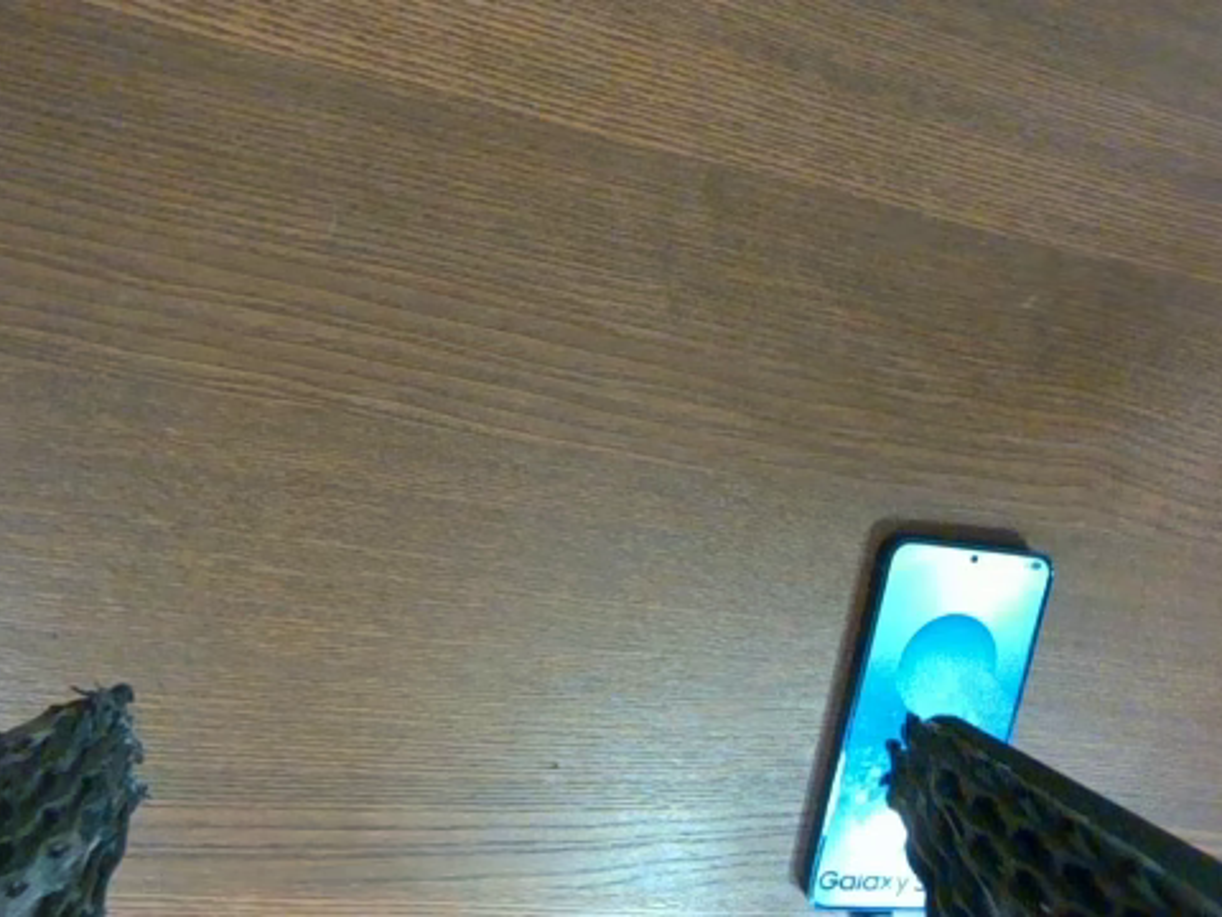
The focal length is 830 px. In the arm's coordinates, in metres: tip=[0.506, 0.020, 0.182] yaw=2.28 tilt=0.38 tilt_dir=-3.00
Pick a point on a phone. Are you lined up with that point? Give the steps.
Phone: pixel (955, 594)
Going straight down, the gripper lands at: (410, 483)
Error right in the picture ≈ 0.209 m
Error up in the picture ≈ -0.047 m
Picture right, in the arm's axes = (cos(yaw), sin(yaw)) = (cos(2.28), sin(2.28)) = (-0.651, 0.759)
Picture up, in the arm's axes = (-sin(yaw), cos(yaw)) = (-0.759, -0.651)
Move = error right × picture right + error up × picture up = 0.209 × (-0.651, 0.759) + (-0.047) × (-0.759, -0.651) = (-0.100, 0.189) m
Target = tip + move = (0.506, 0.020) + (-0.100, 0.189) = (0.406, 0.209) m
Distance to move = √((-0.100)² + 0.189²) = 0.214 m
Lined up (within 0.02 m)? 0.214 ≥ 0.02, so no
